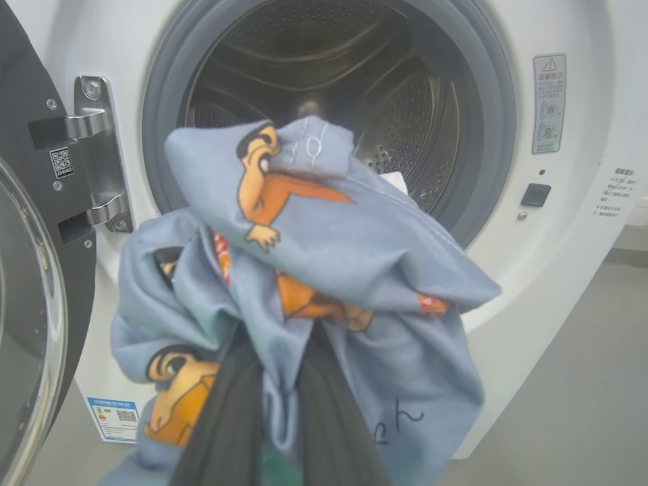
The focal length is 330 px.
Range to the point at (559, 232), in centimeters?
Roughly 34.2 cm.

Tell me if the point at (169, 49) is farther away than the point at (104, 203). Reply YES or NO.
NO.

Please tell me the depth of the point at (478, 71) as seen from the camera. Report lengths in centimeters.
That's 26.8 cm.

